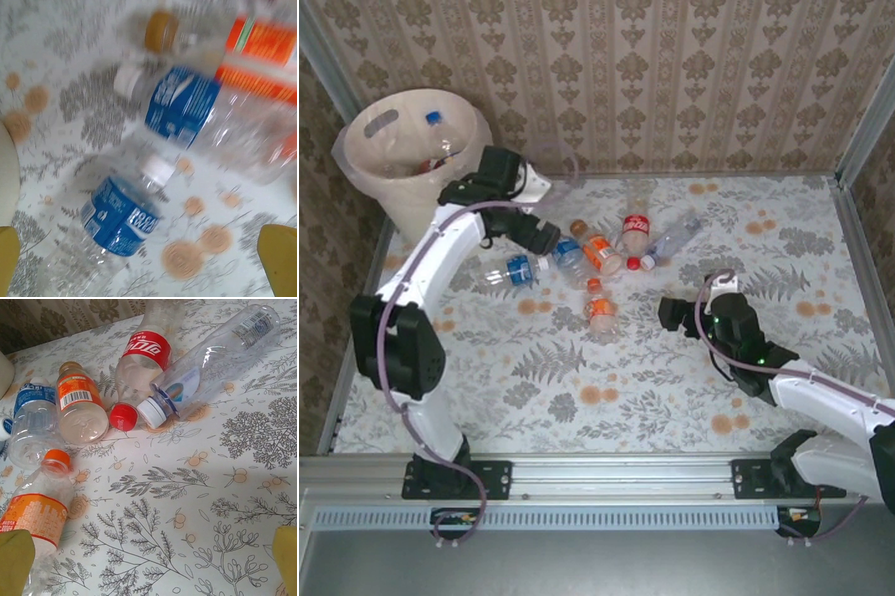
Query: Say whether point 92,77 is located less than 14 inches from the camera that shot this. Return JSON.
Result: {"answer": true}
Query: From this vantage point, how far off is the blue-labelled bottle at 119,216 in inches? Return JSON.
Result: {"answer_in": 7.6}
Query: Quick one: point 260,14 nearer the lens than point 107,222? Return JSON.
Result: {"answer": false}
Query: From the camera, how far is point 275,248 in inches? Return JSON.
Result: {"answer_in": 3.4}
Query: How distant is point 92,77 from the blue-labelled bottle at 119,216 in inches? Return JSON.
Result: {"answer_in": 6.2}
